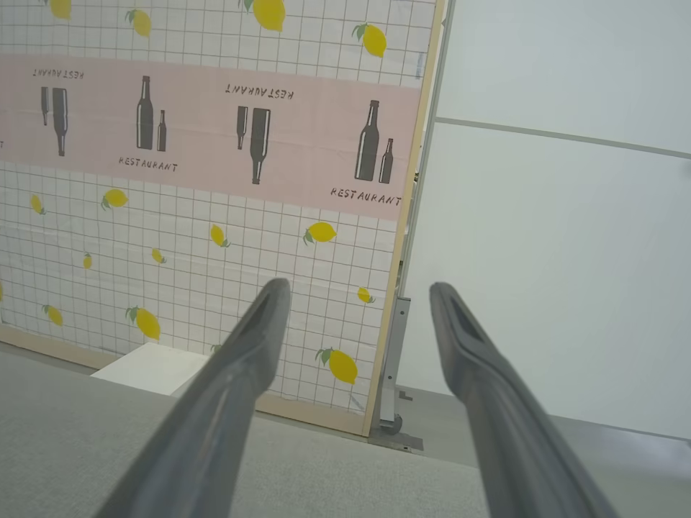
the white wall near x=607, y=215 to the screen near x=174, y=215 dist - 115.8 cm
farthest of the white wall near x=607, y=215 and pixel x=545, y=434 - the white wall near x=607, y=215
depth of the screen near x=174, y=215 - 96.1 cm
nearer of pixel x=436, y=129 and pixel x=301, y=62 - pixel x=301, y=62
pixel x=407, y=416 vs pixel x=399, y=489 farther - pixel x=407, y=416
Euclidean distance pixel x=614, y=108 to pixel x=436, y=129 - 44.7 cm
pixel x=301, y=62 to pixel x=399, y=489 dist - 86.0 cm
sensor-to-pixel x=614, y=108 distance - 88.6 cm
